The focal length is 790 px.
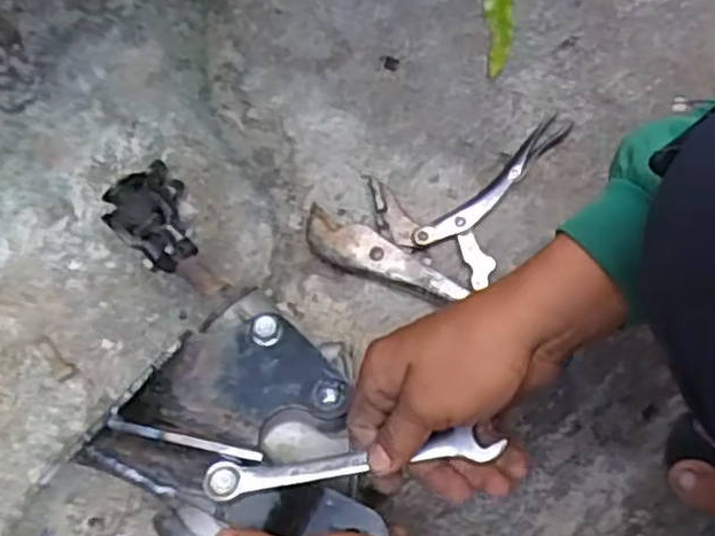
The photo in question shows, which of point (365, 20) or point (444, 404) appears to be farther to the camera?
point (365, 20)

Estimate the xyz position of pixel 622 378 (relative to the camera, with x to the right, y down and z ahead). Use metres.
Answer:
(0.199, 0.083, 0.575)

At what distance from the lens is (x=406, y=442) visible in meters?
0.404

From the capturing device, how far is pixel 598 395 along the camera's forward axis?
1.885ft

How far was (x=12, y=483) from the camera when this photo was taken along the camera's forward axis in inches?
23.26

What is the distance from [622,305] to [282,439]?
0.748 ft

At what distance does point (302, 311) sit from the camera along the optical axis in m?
0.607

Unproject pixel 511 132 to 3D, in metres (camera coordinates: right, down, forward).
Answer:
(0.125, -0.110, 0.635)

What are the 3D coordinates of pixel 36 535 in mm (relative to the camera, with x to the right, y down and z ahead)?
(-223, 188, 587)

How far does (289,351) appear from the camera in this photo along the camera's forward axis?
1.601 ft

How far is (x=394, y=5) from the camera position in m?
0.683

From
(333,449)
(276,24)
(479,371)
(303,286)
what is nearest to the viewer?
(479,371)

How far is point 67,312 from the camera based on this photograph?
610mm

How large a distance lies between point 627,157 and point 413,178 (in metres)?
0.268

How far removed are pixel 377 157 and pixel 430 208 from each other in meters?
0.061

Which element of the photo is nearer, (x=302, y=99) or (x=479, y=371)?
(x=479, y=371)

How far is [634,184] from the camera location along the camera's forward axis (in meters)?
0.367

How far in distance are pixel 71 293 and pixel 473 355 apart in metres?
0.352

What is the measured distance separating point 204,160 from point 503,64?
9.85 inches

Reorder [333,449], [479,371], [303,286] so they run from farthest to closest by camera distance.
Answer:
[303,286] → [333,449] → [479,371]

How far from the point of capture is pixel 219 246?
0.611 m

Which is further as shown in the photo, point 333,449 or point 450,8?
point 450,8

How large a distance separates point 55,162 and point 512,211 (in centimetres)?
35.0
